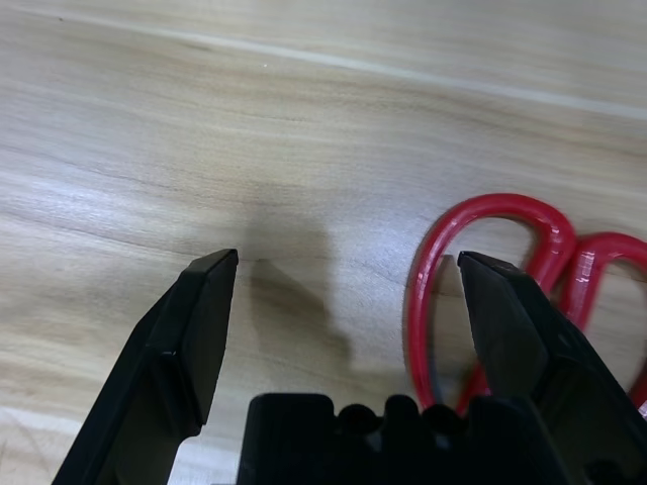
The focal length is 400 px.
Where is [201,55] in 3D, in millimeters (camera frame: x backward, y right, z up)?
(-139, -42, 65)

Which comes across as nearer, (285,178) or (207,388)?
(207,388)

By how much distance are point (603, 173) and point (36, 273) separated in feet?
0.629

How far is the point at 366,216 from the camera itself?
133 mm

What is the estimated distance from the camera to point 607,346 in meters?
0.126

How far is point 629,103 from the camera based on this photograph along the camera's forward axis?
133 mm

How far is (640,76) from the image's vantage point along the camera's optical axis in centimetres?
13.3

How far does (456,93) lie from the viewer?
5.32 inches

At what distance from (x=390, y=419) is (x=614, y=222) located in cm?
11.4

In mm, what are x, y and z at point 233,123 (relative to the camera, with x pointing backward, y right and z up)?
(-136, -30, 40)

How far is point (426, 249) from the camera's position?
5.14 inches

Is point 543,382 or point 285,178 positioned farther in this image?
point 285,178

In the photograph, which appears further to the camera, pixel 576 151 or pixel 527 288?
pixel 576 151

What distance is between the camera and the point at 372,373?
0.127 m

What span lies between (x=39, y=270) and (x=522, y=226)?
0.162m

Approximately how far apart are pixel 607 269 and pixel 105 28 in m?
0.189

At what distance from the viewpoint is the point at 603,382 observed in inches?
2.68

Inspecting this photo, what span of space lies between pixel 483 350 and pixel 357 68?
9.9 centimetres

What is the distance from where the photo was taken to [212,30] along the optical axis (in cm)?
13.9

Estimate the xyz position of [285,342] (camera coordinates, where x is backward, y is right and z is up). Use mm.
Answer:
(-129, -12, -33)

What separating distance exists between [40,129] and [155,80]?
43 mm
